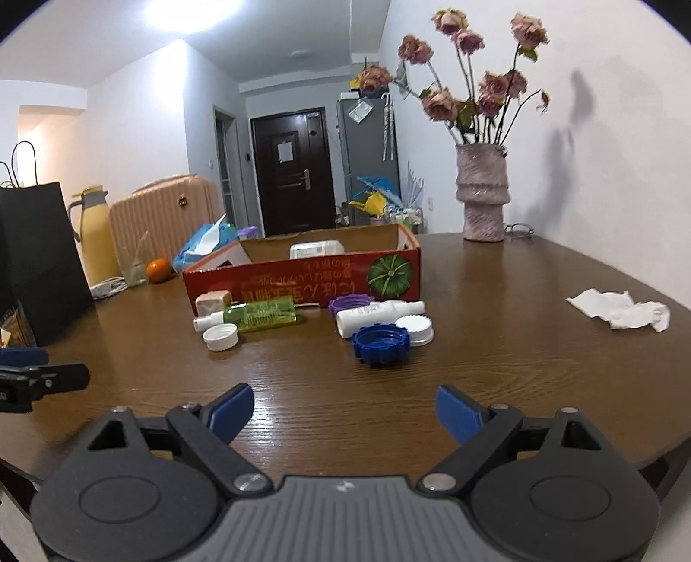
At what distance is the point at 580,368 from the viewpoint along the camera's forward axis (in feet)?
0.760

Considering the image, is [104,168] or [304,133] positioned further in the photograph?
[304,133]

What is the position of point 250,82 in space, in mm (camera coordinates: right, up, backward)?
(-1428, 3405, -3714)

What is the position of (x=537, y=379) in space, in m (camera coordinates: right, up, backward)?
(0.160, -0.056, -0.231)

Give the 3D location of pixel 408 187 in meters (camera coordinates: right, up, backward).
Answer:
(0.530, 1.076, -2.594)

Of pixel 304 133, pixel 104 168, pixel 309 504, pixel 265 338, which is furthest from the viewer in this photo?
pixel 304 133

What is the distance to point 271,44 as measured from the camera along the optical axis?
104.62 inches

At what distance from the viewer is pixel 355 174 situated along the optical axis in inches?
118.39

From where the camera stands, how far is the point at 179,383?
11.13 inches

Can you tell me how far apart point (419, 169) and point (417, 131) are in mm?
293

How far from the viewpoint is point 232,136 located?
371.9cm

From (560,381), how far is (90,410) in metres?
0.445

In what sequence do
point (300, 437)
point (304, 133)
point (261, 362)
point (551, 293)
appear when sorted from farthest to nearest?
1. point (304, 133)
2. point (551, 293)
3. point (261, 362)
4. point (300, 437)

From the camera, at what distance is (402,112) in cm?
230.8

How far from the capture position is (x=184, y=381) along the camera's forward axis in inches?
11.32

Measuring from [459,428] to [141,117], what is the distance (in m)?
3.563

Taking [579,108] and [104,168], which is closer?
[579,108]

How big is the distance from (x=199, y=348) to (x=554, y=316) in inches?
16.64

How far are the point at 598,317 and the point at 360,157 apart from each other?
3.059 m

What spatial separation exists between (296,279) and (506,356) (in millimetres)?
263

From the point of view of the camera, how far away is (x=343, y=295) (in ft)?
1.345

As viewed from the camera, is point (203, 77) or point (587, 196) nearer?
point (587, 196)

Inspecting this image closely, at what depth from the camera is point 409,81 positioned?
184.6 centimetres
